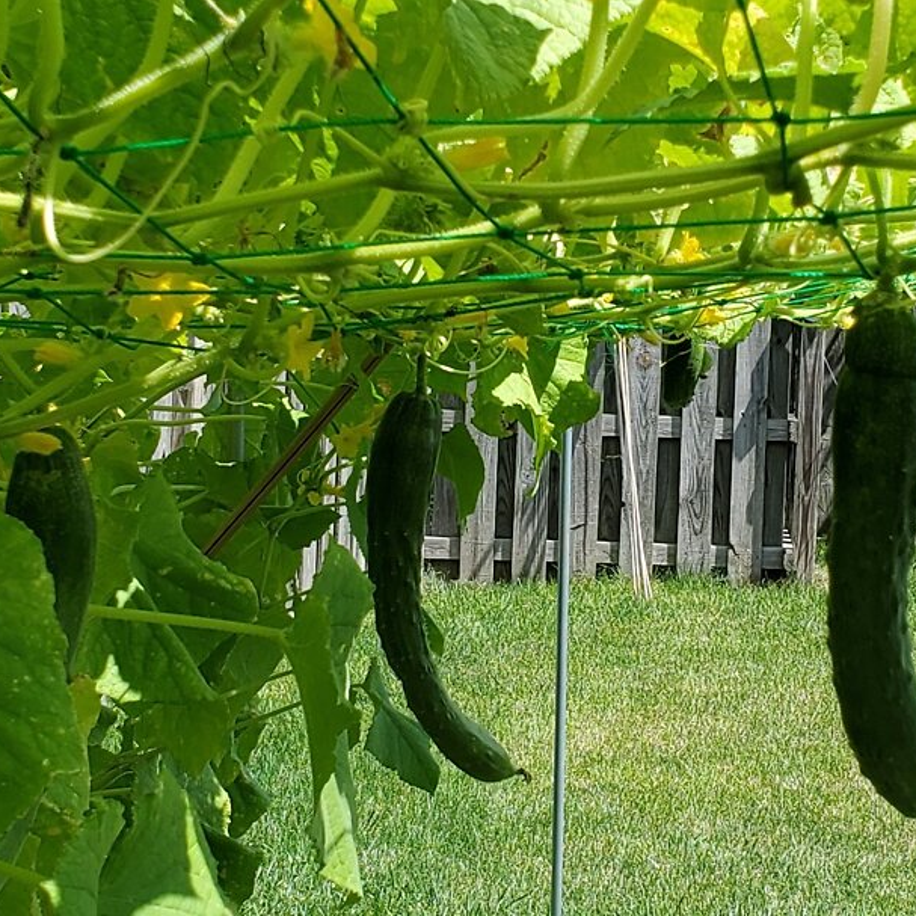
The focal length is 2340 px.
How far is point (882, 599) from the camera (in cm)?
97.0
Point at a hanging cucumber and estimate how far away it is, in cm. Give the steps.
Position in the image: (885, 556)
Edge pixels: (872, 292), (900, 811)
Size in the image = √((900 − 872)² + (811 − 292)²) = 520 px
True size ≈ 21.3 cm
Depth = focal length × true size / size in the image = 2340 × 21.3 / 520 = 95.8 cm
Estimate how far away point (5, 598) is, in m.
1.024
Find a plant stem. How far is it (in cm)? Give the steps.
Position in the image: (183, 620)
Edge pixels: (89, 608), (282, 634)
Size in the image = √((282 − 89)² + (634 − 608)²) = 195 px
True size ≈ 10.4 cm
Depth = focal length × true size / size in the image = 2340 × 10.4 / 195 = 124.8 cm
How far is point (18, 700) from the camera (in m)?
1.016
